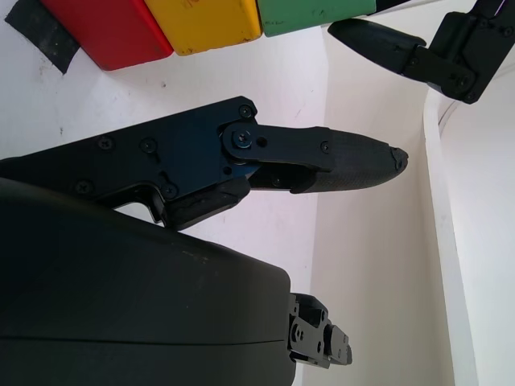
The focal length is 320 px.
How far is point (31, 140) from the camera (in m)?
0.139
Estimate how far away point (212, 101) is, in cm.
29.0
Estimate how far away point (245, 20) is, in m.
0.135
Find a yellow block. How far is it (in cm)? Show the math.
Location: (197, 26)
Opposite edges: (161, 27), (261, 27)
Size in the image = 261 - 161 = 100 px
Real size ≈ 4.6 cm
Distance from the camera = focal length × real size / size in the image = 320 × 4.6 / 100 = 14.7 cm
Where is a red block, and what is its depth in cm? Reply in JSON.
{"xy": [118, 32], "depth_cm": 14.9}
